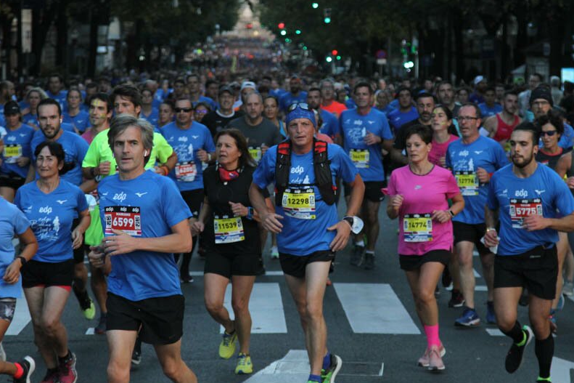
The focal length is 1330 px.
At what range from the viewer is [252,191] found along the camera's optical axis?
894 cm

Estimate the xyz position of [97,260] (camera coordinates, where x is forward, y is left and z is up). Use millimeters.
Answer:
(7301, 1042, -379)

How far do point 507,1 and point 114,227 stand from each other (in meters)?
37.9

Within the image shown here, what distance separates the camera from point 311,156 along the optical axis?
339 inches

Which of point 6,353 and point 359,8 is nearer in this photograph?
point 6,353

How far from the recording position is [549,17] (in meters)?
45.5

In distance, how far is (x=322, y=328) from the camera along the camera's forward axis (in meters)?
8.40

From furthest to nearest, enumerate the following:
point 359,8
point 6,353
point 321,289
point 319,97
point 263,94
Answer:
point 359,8 > point 263,94 > point 319,97 > point 6,353 > point 321,289

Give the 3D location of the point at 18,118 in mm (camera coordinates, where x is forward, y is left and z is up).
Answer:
(14425, 2919, 789)

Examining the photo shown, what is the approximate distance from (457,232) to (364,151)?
371 cm

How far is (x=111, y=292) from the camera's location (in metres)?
7.04

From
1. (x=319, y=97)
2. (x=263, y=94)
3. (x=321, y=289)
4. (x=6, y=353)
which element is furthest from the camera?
(x=263, y=94)

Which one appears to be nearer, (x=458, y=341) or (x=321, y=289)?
(x=321, y=289)

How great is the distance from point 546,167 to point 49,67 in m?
50.2

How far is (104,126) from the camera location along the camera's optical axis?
35.3 ft

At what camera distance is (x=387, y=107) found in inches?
813

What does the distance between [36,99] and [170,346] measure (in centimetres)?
1022

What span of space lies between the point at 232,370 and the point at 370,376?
3.25ft

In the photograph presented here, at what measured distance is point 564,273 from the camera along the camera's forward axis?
13.2 metres

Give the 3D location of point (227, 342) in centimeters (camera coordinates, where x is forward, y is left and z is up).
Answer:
(950, 43, -108)

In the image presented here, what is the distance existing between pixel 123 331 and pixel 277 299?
586cm

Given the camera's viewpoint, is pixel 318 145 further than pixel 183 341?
No

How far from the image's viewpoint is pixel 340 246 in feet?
27.7
